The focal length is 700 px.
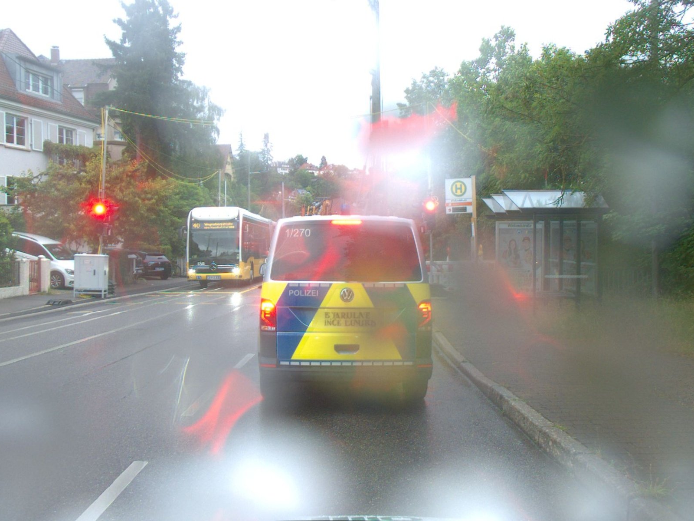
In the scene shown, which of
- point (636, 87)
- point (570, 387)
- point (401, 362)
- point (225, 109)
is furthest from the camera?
point (225, 109)

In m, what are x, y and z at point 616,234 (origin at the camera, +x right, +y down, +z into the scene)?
(7.25, -0.66, 19.04)

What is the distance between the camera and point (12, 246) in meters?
21.7

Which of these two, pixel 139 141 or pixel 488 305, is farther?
pixel 139 141

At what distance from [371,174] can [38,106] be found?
28.3 m

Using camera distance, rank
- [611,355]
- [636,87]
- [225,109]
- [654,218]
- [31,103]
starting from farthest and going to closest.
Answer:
[225,109], [31,103], [654,218], [636,87], [611,355]

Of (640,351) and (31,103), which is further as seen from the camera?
(31,103)

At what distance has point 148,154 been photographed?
164 ft

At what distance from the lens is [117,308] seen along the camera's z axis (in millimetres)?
19226

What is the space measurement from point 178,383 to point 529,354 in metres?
5.11

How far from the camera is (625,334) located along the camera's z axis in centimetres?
1150

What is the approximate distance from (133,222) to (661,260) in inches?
764

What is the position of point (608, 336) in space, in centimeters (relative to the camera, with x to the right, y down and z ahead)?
(435, 120, 1177)

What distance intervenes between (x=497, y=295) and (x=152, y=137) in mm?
31731

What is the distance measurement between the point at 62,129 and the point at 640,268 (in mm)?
30810

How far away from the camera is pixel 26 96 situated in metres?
35.7

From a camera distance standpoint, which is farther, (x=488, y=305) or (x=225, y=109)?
(x=225, y=109)

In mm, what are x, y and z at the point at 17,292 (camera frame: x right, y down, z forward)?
(-10047, 927, 21133)

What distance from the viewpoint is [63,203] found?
28401 millimetres

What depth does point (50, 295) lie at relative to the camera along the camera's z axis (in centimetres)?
2316

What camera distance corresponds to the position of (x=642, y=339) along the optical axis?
1120 centimetres

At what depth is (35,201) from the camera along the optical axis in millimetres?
28199

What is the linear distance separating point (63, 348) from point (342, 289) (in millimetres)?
6200
